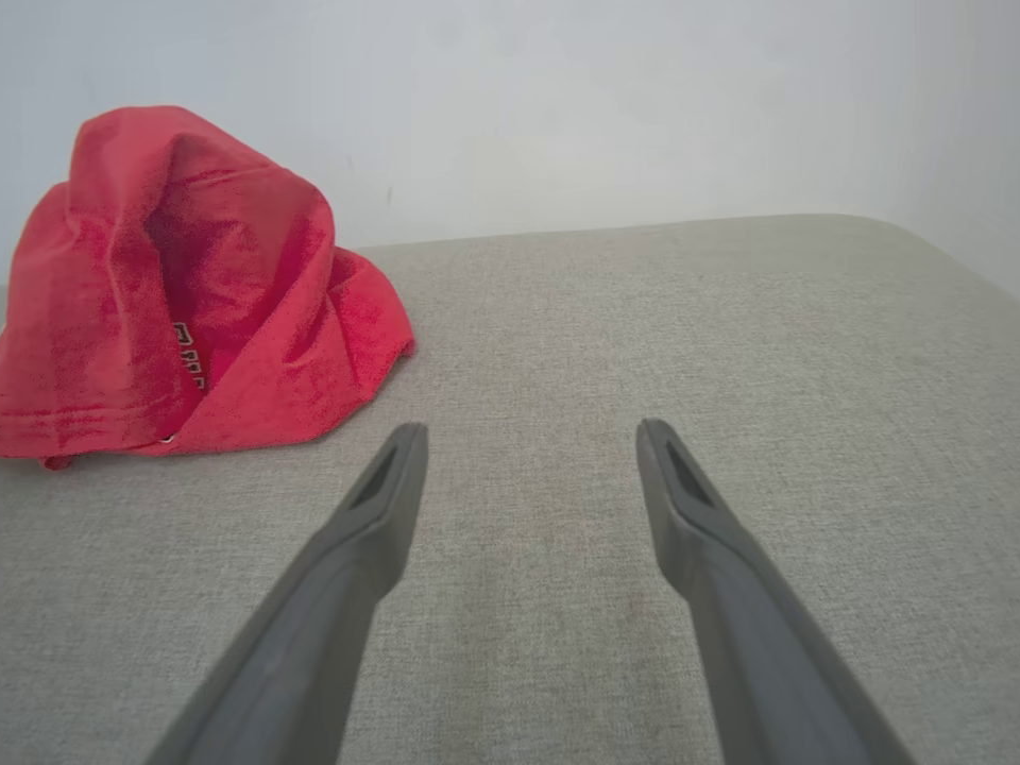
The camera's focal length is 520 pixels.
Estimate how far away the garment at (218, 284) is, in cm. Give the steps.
Actual span ~ 13.3 cm
Opposite edges: (168, 452), (258, 154)
Span in the image = sqrt((258 - 168)**2 + (452 - 154)**2) = 311 px
Depth = focal length * actual span / span in the image = 520 * 13.3 / 311 = 22.2 cm
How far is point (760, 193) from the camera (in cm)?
56.9
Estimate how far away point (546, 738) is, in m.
0.148
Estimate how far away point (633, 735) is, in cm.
14.7
